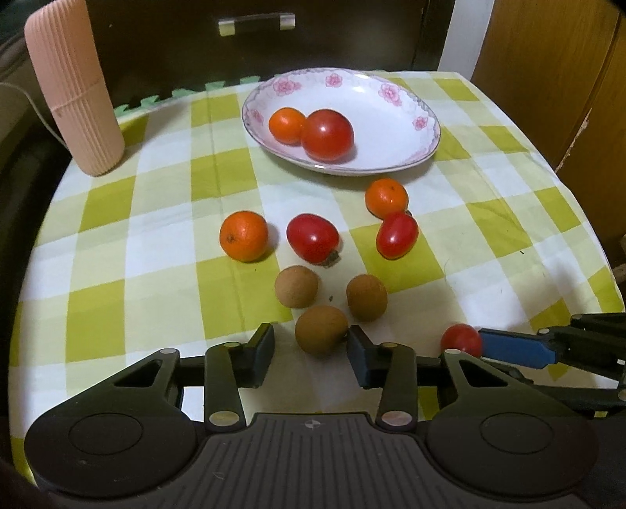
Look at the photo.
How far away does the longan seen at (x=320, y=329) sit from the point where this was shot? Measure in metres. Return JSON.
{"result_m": 0.153}
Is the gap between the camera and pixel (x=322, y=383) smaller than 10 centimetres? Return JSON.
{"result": false}
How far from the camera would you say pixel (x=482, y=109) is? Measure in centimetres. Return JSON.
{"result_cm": 32.2}
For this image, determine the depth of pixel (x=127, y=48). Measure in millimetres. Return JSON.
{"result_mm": 233}
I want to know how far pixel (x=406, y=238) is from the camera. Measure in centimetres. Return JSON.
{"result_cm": 19.1}
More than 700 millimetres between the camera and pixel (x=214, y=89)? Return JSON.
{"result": false}
